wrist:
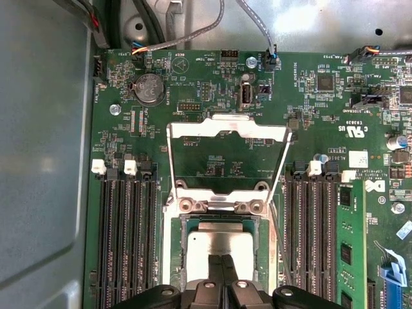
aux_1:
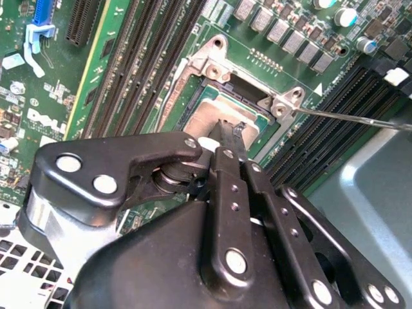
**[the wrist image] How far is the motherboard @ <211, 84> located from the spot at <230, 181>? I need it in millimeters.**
69 mm

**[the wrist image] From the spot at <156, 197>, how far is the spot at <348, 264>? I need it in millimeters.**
126 mm

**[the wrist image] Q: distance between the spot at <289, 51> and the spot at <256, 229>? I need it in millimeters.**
126 mm

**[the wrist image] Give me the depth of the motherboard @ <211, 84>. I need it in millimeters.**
178 mm

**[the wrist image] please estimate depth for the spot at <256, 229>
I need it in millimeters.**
167 mm

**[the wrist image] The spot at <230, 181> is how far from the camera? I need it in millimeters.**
173 mm

